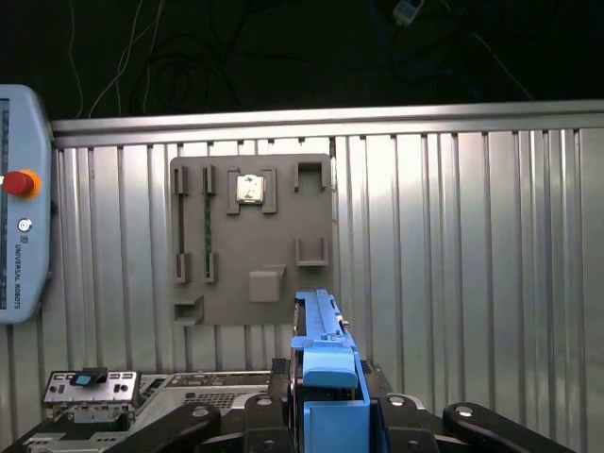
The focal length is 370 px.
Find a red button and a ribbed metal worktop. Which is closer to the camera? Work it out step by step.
Red button: pixel (17, 184), depth ≈ 43.5 cm
Ribbed metal worktop: pixel (471, 236), depth ≈ 48.8 cm
Depths: 43.5 < 48.8
Answer: red button
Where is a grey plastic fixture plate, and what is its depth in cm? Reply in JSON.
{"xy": [251, 236], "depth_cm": 47.8}
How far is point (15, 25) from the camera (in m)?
1.352
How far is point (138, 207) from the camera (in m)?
0.490
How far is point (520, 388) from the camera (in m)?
0.489
